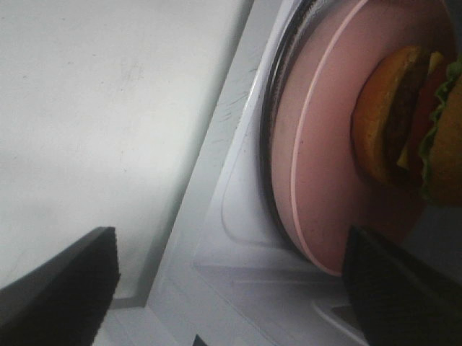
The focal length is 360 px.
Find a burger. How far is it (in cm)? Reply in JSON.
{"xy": [406, 129], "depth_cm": 23.5}
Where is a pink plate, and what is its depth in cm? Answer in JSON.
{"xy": [325, 194], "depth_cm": 26.3}
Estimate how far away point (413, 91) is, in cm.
23.5
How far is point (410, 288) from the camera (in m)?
0.083
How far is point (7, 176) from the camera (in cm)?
18.7
